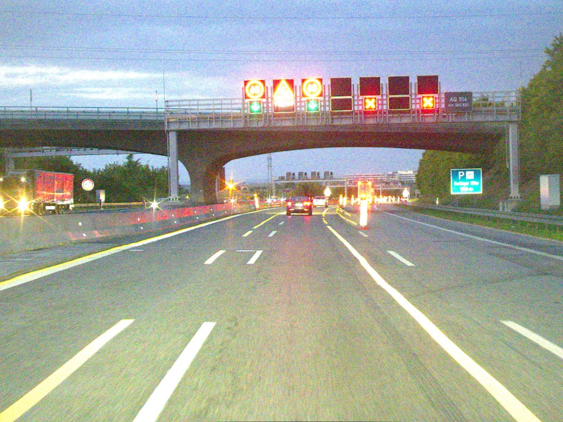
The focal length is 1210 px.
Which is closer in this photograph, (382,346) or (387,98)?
(382,346)

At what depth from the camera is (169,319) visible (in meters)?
14.6

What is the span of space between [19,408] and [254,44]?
224ft

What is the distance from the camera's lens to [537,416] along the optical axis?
8243mm

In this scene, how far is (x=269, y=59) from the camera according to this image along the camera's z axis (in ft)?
248

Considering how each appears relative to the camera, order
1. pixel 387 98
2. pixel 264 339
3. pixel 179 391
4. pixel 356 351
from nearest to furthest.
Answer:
pixel 179 391, pixel 356 351, pixel 264 339, pixel 387 98

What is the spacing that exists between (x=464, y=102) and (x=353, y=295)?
58.5m

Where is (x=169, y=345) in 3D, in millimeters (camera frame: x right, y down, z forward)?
(-1124, 1341, 12161)

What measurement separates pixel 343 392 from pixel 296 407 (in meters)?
0.69

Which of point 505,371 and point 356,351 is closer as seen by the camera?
point 505,371

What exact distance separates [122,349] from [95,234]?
2420 centimetres

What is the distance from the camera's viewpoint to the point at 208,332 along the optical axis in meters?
13.3

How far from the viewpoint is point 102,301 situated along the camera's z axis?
17.0 meters

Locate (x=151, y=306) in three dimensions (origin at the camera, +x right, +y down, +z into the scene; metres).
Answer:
(-1.77, 1.28, 16.40)

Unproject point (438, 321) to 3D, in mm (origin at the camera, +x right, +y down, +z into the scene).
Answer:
(1892, 1326, 14496)

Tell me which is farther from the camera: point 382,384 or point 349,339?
point 349,339

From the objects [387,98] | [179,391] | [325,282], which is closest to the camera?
[179,391]

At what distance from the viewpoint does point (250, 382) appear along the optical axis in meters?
9.82

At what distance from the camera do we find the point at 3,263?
24336 millimetres

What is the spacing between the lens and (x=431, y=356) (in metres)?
11.3

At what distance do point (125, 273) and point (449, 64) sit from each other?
5489cm

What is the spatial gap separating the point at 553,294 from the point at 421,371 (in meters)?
8.39

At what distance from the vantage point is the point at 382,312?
15.4m
